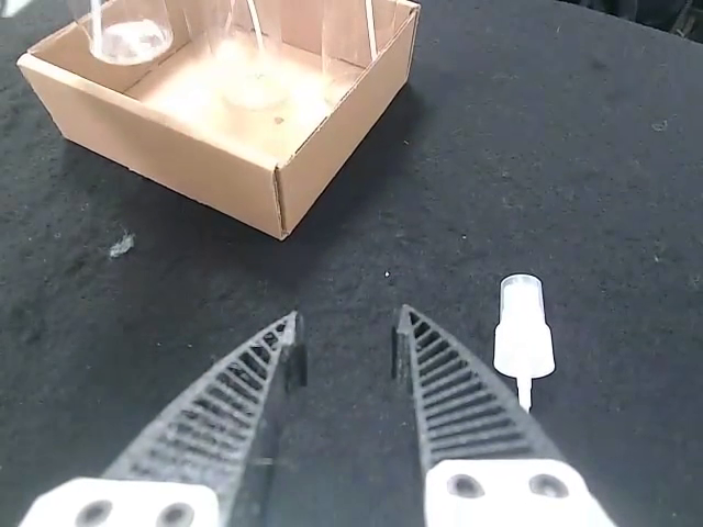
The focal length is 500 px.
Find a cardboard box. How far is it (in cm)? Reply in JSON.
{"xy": [177, 154], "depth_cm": 23.6}
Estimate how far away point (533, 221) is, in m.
0.258
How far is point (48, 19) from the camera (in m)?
0.359
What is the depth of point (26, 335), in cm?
22.0
